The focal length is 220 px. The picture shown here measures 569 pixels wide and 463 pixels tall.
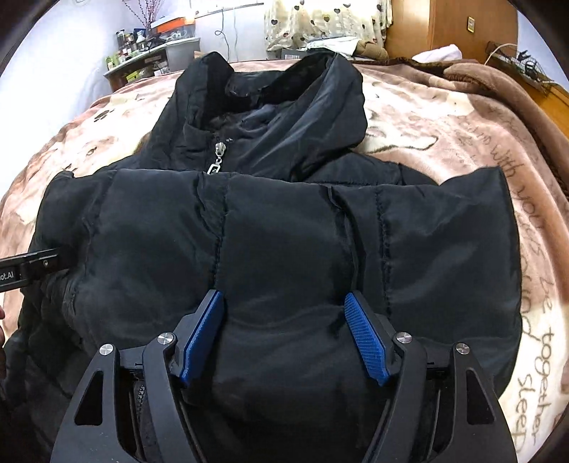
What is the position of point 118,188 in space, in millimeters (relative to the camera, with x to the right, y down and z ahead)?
(-121, -38, 125)

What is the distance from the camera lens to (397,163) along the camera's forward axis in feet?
0.58

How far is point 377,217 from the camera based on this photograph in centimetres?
12.0

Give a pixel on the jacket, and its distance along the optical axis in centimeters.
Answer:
(284,232), 11.5 centimeters

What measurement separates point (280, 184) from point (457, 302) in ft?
0.41

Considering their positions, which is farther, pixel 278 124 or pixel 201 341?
pixel 278 124

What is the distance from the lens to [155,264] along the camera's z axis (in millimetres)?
107

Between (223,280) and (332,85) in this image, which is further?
(332,85)

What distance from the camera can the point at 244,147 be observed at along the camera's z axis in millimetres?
197

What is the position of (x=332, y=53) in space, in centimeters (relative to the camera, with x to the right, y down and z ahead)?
(5.9, -22.5, 19.0)

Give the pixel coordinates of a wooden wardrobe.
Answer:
(462, 28)

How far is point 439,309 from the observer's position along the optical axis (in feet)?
0.30

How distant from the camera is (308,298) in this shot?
0.11 metres

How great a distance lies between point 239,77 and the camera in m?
0.29

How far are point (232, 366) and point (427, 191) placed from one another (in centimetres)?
15.3

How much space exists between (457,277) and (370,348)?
0.07 m

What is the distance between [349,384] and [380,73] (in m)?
0.90

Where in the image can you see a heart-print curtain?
[320, 21]

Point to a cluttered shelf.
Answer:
[142, 53]

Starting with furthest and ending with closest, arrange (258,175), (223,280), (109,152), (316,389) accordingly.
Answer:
1. (109,152)
2. (258,175)
3. (223,280)
4. (316,389)

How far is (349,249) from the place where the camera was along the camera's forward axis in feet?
0.38
